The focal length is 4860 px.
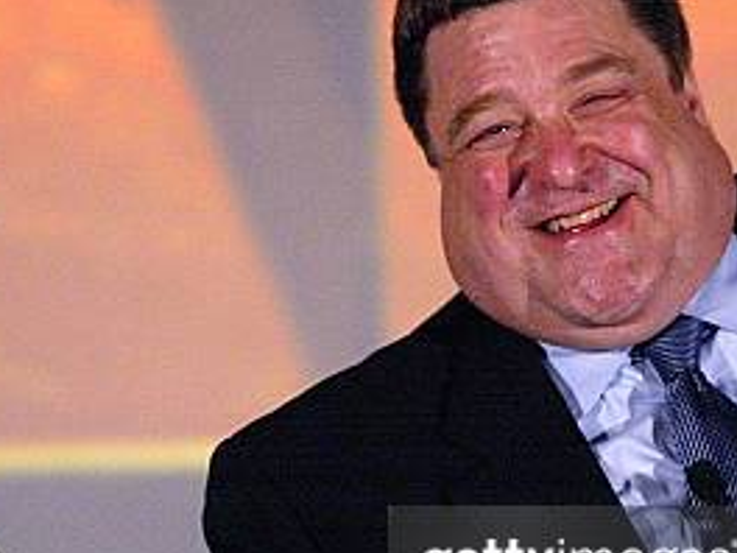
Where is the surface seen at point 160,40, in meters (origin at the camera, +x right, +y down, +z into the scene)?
(-0.27, -0.31, 6.37)

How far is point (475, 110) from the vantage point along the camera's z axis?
5.08 metres

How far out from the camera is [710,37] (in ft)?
21.0

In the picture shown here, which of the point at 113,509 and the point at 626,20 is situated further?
the point at 113,509

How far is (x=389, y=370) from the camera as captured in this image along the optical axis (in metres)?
5.05

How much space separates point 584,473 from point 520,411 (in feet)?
0.42

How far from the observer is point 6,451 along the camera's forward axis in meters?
6.30

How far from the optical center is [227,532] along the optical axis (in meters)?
4.98

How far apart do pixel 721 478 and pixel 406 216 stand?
5.10ft

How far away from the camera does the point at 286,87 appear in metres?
6.38

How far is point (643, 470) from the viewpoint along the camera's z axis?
496cm

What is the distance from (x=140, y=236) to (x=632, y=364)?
4.48 feet

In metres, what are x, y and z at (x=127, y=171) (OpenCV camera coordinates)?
(-0.32, -0.14, 6.35)

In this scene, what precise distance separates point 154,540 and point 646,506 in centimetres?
156

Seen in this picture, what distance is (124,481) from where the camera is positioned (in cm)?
635

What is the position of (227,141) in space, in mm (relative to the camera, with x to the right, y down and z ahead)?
(-185, -177, 6371)

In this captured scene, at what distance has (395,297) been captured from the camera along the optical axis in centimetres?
637

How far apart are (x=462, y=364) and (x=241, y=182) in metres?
1.32

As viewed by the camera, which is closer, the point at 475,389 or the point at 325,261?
the point at 475,389

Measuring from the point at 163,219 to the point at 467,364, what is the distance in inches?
51.9

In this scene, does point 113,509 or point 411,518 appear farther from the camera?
point 113,509
